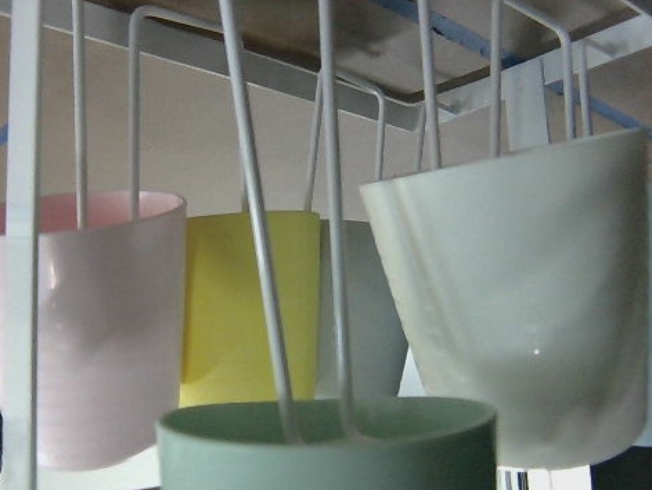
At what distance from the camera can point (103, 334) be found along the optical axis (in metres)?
0.182

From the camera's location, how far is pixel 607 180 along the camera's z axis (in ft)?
0.521

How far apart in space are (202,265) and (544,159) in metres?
0.125

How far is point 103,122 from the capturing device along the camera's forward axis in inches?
13.75

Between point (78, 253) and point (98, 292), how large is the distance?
0.013m

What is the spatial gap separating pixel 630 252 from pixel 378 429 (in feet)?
0.249

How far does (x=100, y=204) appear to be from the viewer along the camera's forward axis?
24.0cm

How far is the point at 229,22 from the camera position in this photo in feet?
0.458

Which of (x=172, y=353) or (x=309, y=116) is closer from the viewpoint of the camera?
(x=172, y=353)

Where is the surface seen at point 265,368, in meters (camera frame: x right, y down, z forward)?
(-0.022, 0.046, 0.236)

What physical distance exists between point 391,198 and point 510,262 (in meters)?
0.033

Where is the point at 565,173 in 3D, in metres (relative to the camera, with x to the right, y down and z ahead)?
(0.056, -0.017, 0.156)

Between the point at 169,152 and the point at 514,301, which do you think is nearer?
the point at 514,301

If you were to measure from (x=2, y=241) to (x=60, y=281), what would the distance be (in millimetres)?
18

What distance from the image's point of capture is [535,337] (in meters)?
0.161

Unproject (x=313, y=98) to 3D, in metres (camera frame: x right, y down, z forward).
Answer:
(-0.006, -0.068, 0.303)

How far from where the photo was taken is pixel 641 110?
0.385 metres

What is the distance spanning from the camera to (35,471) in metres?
0.130

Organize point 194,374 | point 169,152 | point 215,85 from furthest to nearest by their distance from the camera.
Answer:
point 169,152 → point 215,85 → point 194,374

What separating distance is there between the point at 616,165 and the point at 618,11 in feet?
0.447

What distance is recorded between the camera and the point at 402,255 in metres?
0.172

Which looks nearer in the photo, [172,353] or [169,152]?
[172,353]

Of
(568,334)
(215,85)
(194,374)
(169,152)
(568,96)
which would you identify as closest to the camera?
(568,334)
